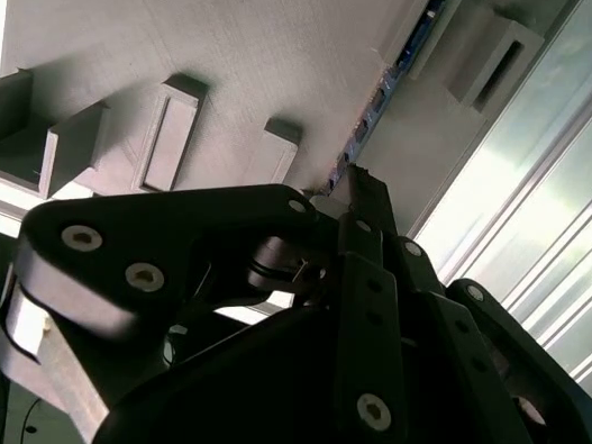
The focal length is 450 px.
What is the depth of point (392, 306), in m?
0.093
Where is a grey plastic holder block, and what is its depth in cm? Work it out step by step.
Pixel: (183, 94)
Opposite edges: (149, 129), (188, 142)
Apparent size = √((188 − 149)² + (142 − 129)²) = 41 px
Physical size ≈ 1.8 cm
Distance from the camera = focal length × physical size ÷ apparent size = 450 × 1.8 ÷ 41 = 19.8 cm
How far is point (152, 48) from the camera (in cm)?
19.2
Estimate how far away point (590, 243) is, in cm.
24.5
